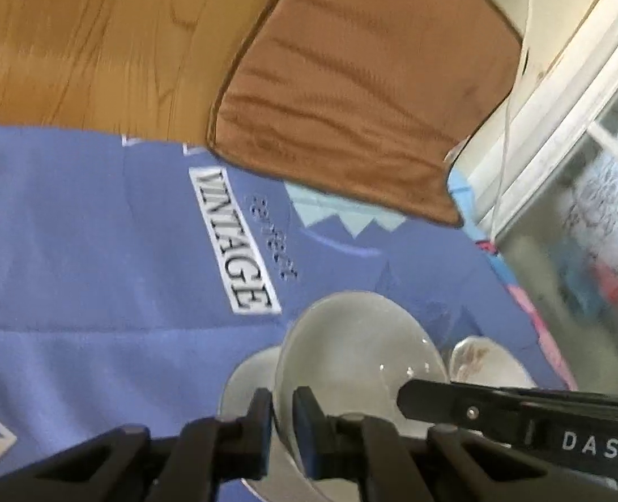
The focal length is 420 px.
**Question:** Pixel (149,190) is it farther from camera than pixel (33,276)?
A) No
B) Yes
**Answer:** B

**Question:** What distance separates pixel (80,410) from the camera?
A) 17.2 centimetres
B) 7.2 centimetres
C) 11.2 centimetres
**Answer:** A

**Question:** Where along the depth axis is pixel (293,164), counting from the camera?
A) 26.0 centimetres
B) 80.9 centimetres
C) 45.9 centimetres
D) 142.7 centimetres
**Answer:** C

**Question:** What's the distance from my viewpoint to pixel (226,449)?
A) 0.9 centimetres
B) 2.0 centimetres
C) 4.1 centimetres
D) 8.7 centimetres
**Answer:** D

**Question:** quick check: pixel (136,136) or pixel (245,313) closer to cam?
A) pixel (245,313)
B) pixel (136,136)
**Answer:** A

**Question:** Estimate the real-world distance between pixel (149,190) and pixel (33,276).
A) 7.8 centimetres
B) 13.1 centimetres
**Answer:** B

